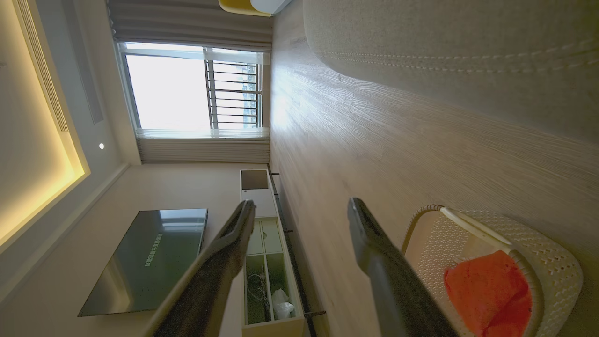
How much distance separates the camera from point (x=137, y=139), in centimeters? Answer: 332.1 centimeters
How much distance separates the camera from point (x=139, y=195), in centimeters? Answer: 280.5 centimeters
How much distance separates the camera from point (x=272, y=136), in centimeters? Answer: 341.0 centimeters
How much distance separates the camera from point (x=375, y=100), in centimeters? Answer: 80.4 centimeters
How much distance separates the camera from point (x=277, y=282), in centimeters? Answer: 171.5 centimeters
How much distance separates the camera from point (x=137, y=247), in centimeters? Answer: 195.7 centimeters
